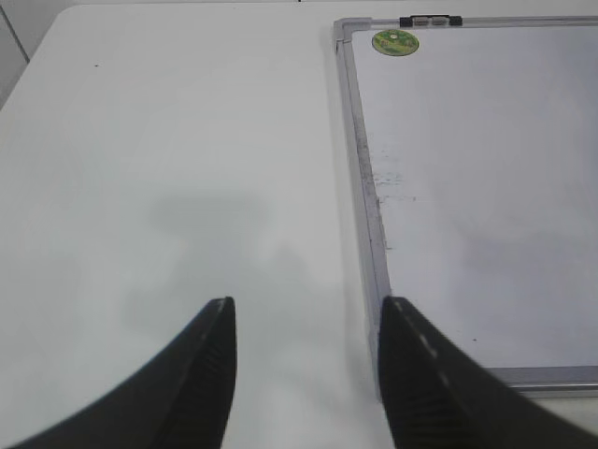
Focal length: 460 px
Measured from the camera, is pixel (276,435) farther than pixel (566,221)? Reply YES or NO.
NO
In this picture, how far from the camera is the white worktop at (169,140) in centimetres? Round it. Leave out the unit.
45
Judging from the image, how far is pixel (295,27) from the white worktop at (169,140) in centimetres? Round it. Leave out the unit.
24
